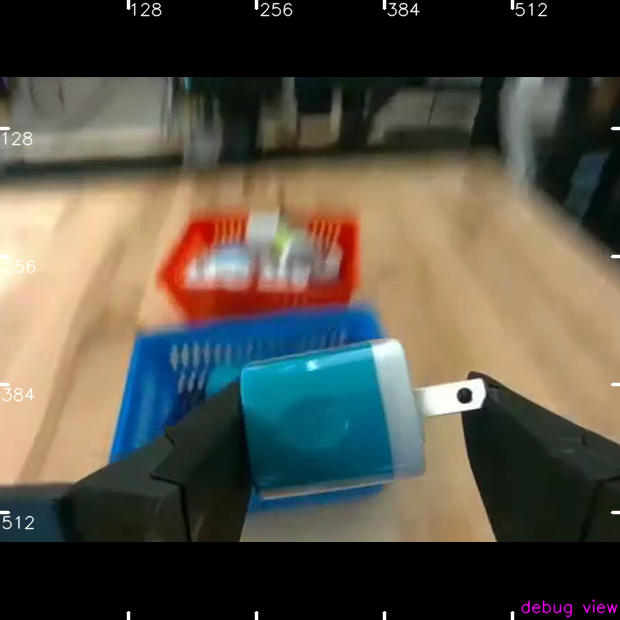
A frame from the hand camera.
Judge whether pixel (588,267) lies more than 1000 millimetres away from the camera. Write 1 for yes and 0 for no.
0
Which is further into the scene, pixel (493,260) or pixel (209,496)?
pixel (493,260)
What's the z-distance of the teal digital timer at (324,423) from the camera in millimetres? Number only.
83
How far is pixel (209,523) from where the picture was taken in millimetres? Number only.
68
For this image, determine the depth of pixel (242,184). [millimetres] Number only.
585
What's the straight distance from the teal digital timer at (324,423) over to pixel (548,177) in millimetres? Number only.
743
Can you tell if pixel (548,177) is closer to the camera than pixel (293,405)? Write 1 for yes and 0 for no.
0
